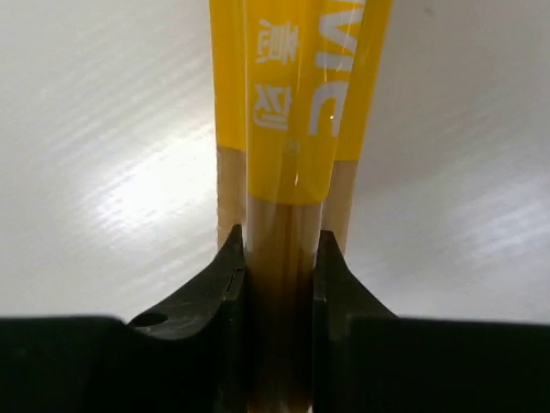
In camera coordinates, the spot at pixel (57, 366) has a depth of 4 centimetres.
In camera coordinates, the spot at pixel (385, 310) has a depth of 8 centimetres.
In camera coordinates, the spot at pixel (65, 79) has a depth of 16 centimetres.
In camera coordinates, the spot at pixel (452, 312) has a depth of 17 centimetres.
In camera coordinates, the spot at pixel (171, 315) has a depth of 8 centimetres.
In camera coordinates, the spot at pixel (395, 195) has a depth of 16 centimetres.
